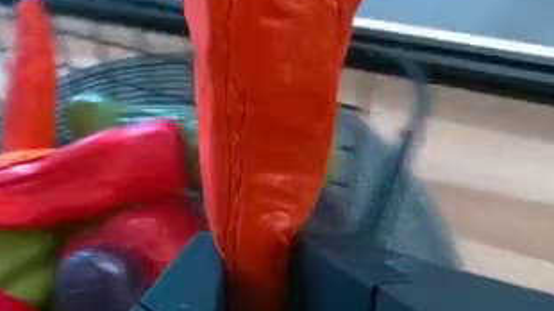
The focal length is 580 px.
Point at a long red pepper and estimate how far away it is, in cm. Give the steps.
Pixel: (115, 170)
Edges: (46, 158), (65, 225)
Size in the image = sqrt((65 - 46)^2 + (225 - 158)^2) = 70 px
True size ≈ 3.1 cm
Depth = focal length * true size / size in the image = 580 * 3.1 / 70 = 25.7 cm
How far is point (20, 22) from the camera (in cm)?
30.9
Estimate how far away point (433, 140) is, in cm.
35.2
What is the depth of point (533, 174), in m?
0.332
